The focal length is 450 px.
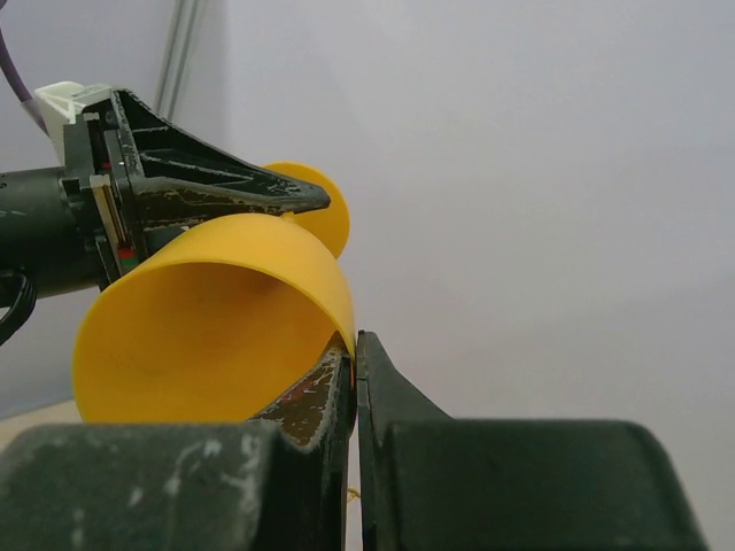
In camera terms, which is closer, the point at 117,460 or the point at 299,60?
the point at 117,460

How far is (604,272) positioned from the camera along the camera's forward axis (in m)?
0.508

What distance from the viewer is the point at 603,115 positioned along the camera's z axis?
497 mm

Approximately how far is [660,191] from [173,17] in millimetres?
766

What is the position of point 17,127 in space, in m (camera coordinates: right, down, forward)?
(-0.492, -0.213, 0.626)

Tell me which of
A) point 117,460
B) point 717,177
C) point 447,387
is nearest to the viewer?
point 117,460

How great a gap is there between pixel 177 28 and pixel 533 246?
2.196ft

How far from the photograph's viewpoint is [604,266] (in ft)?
1.665

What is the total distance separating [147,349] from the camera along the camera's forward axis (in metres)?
0.151

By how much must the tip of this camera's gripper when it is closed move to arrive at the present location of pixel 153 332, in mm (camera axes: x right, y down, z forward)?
(-69, -2, 4)

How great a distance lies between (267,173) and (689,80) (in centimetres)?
48.2

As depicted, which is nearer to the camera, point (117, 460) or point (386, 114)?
point (117, 460)

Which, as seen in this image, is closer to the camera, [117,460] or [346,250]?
[117,460]

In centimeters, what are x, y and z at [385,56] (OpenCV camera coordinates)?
(2.4, -30.2, 60.7)

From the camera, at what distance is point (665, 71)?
469mm

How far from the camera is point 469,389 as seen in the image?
23.18 inches

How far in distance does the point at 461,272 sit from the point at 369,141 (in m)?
0.223

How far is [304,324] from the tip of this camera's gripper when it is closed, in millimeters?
46

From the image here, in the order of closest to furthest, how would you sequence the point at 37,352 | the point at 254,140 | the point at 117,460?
1. the point at 117,460
2. the point at 254,140
3. the point at 37,352

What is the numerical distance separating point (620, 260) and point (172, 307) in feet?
1.611

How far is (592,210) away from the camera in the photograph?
1.672ft

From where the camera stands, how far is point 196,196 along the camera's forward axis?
174mm

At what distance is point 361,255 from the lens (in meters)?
0.648

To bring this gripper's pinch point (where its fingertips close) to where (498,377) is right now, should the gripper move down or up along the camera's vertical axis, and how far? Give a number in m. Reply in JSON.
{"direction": "down", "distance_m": 0.104}

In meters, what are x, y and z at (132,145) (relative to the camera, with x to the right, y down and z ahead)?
(-0.095, -0.054, 0.180)

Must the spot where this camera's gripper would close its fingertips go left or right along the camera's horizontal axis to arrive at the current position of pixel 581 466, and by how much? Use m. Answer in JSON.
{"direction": "right", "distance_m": 0.019}

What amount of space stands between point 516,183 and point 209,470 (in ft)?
1.846
